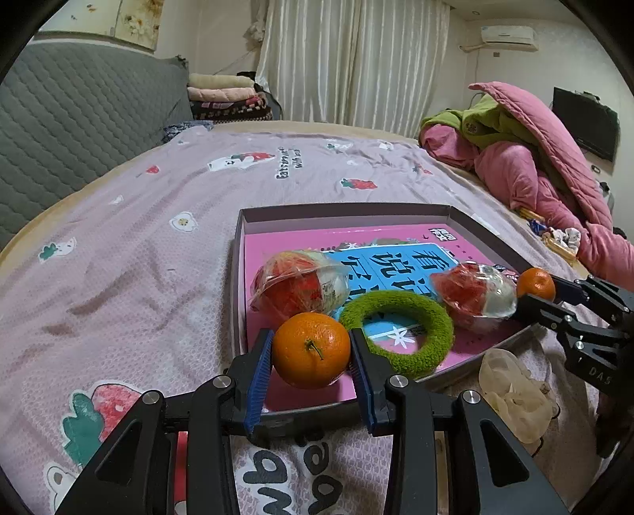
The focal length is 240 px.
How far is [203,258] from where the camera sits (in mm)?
224

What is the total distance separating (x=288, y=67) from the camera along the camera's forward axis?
1.895 meters

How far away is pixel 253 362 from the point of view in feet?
0.299

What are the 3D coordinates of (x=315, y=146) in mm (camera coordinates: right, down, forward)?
(6, -365, 648)

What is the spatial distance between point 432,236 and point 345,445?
0.891 feet

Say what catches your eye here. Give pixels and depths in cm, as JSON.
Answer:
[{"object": "plastic wrappers", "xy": [474, 291], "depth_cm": 14.5}, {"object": "tangerine", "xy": [311, 350], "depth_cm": 9.9}]

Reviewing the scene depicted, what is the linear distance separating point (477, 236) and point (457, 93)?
3.405m

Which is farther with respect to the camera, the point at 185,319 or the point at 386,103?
the point at 386,103

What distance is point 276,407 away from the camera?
0.387 feet

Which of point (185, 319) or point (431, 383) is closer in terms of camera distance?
point (431, 383)

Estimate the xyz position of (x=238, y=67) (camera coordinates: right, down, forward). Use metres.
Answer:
(-0.780, -2.126, 1.800)

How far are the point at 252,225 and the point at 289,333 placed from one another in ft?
0.626

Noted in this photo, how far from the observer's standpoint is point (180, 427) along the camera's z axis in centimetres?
6.1

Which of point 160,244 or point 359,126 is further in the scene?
point 359,126

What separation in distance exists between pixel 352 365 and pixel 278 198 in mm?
301

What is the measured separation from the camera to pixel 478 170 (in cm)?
66.0

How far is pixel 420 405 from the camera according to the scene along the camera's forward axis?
6.4cm

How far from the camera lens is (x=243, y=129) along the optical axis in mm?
985
